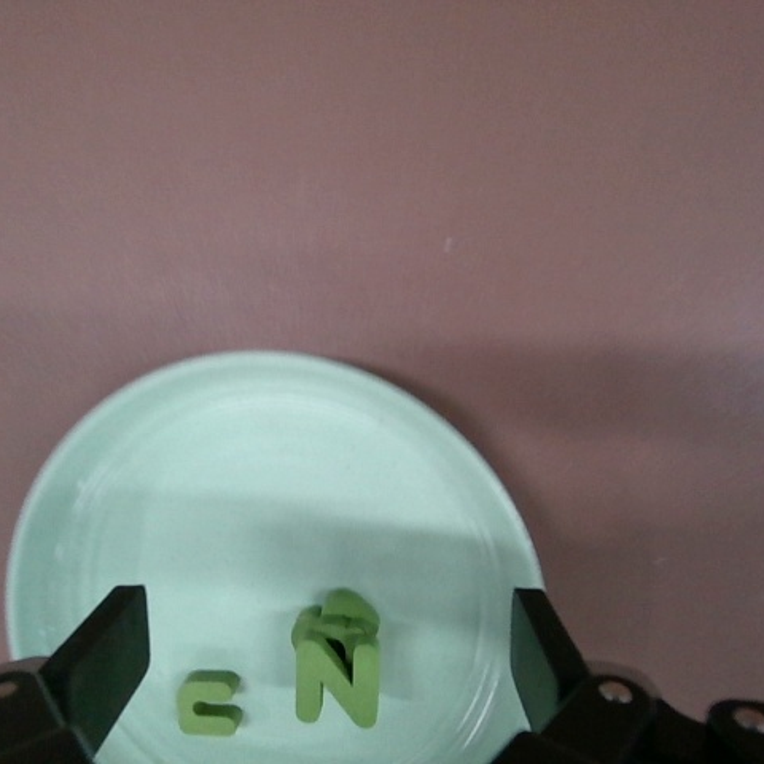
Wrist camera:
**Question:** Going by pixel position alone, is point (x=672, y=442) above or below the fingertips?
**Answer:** In the image, point (x=672, y=442) is above the fingertips.

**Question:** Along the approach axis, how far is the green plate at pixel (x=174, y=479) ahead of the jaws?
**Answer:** That'd be 7.9 cm.

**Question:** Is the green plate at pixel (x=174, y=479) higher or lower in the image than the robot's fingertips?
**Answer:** The green plate at pixel (x=174, y=479) is higher in the image.

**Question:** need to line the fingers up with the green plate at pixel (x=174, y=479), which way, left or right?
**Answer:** That's left.

